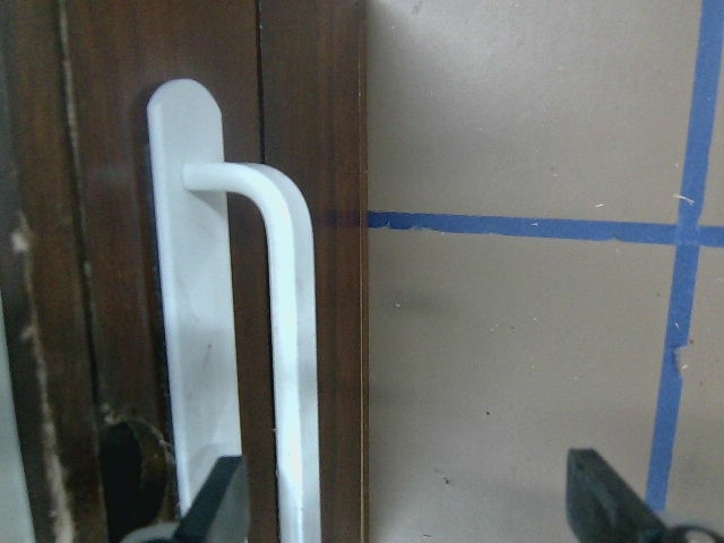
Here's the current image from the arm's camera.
depth from camera for the spot at x=686, y=102
0.239 m
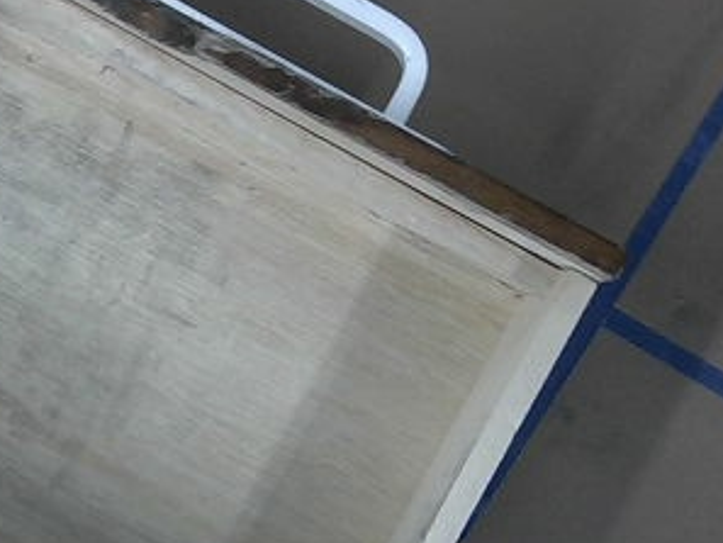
depth from camera for the spot at x=366, y=232
0.397 m
